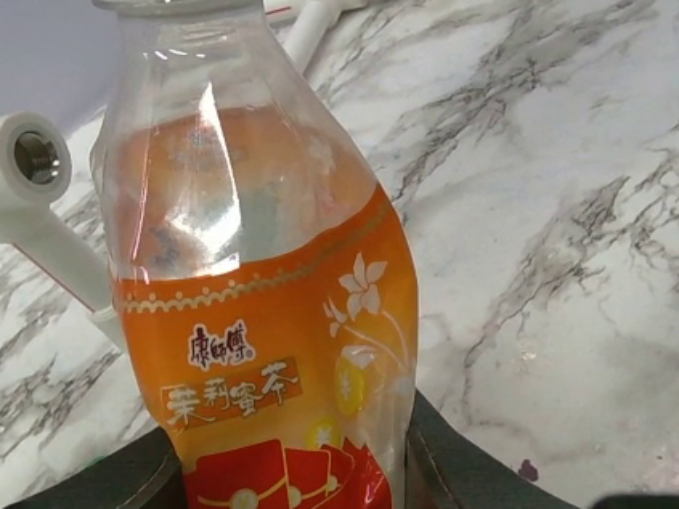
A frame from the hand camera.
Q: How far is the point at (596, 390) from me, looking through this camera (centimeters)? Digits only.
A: 26.0
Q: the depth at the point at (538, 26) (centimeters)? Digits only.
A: 45.7
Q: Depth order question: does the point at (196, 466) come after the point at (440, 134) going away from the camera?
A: No.
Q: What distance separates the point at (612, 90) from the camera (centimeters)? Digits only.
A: 38.4
